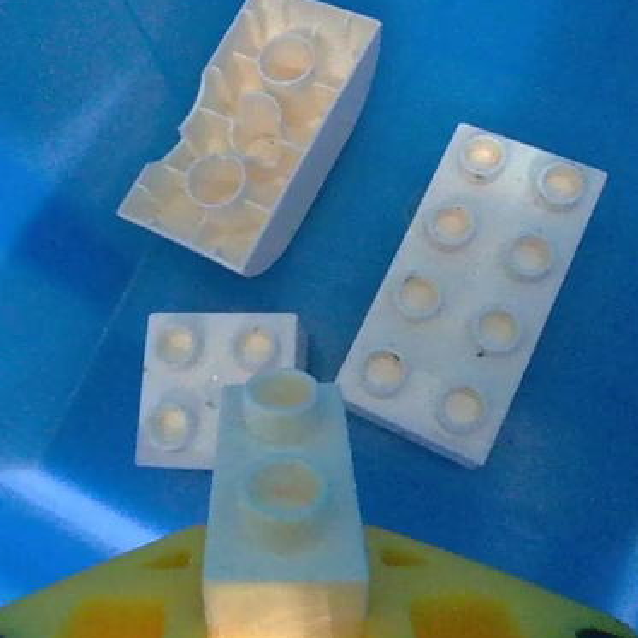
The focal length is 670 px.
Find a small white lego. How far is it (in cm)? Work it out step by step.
Position in the image: (286, 563)
Edge pixels: (206, 542), (363, 542)
Span in pixels = 363 - 206 = 157 px
Physical span ≈ 1.5 cm
Distance = focal length · physical span / span in pixels = 670 · 1.5 / 157 = 6.4 cm
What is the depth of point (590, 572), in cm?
12.9
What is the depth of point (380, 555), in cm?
8.1
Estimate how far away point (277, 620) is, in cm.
6.3
